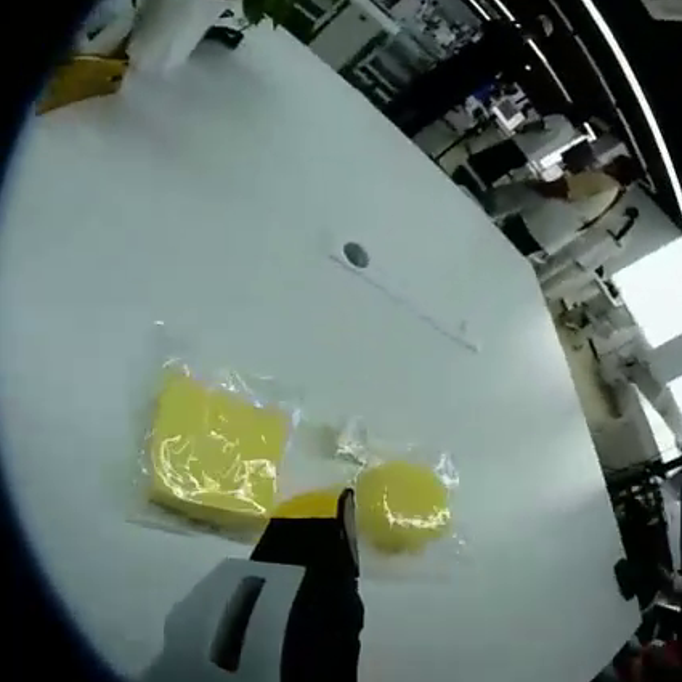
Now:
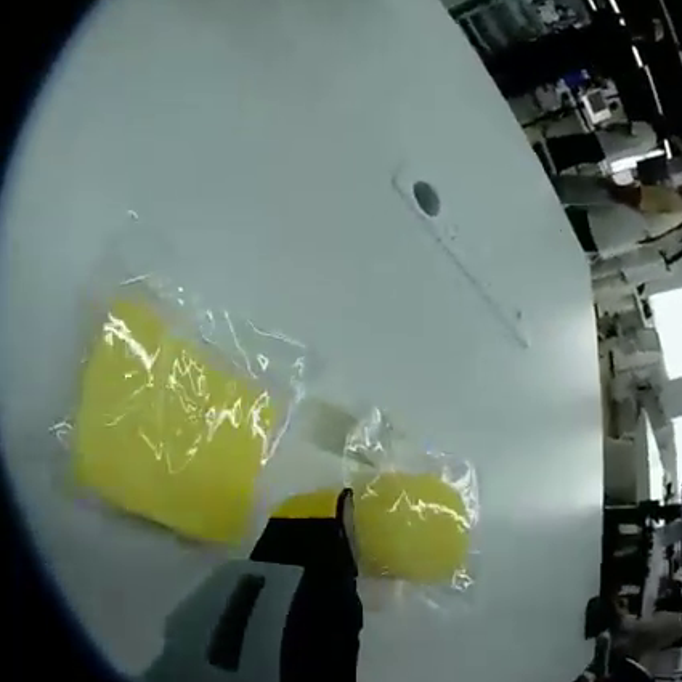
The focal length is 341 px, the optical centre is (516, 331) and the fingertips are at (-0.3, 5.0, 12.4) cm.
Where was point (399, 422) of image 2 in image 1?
[375, 426]
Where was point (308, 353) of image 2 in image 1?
[297, 388]
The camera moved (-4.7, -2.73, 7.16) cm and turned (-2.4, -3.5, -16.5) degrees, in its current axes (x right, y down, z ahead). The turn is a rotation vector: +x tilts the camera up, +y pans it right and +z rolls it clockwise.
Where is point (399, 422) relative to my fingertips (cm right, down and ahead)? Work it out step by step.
Match in image 1: (375, 426)
Lens distortion: large, but it mostly cancels out here
Without the rotation = (375, 426) rotated by (2.4, 3.5, 16.5) degrees = (381, 369)
Disparity in y = 369 - 422 = -53 px
Pixels from centre = 369 - 331 = 38 px
Depth = (focal length * move down - pixels from centre * move ahead) / disparity = (341 * (-2.73) - 38 * 7.16) / (-53) = (-930.93 - 272.08) / (-53) = -1203.01 / (-53) = 22.7 cm
Right of the camera ~ -8.3 cm
Down from the camera ~ 6.4 cm
From the fingertips = (right, down, depth) - fingertips = (-8.3, 6.4, 22.7) - (-0.3, 5.0, 12.4) = (-8.0, 1.4, 10.3) cm
Between the fingers? no
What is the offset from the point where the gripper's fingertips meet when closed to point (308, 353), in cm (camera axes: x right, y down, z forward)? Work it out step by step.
Match in image 1: (297, 388)
Lens distortion: too large to triangulate
Estimated depth ~ 17.6 cm
Right of the camera ~ -12.4 cm
Down from the camera ~ 1.3 cm
From the fingertips = (right, down, depth) - fingertips = (-12.4, 1.3, 17.6) - (-0.3, 5.0, 12.4) = (-12.1, -3.7, 5.2) cm
Between the fingers? no
